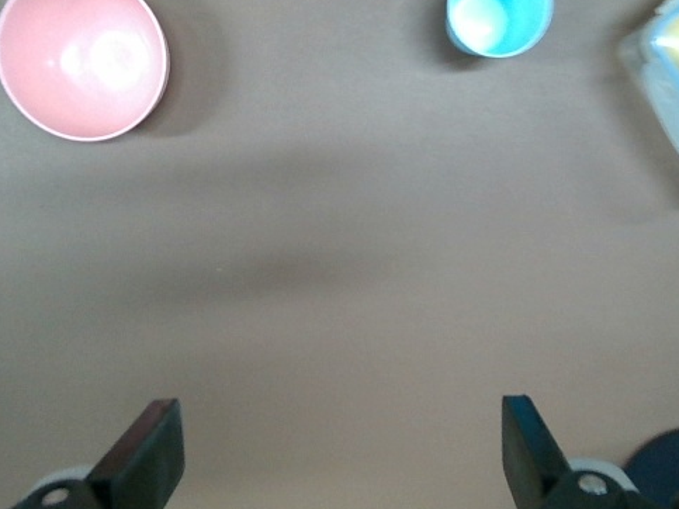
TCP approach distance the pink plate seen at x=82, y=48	33.1 centimetres
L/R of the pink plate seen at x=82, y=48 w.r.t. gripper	left
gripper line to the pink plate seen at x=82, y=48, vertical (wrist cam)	up 16.1 centimetres
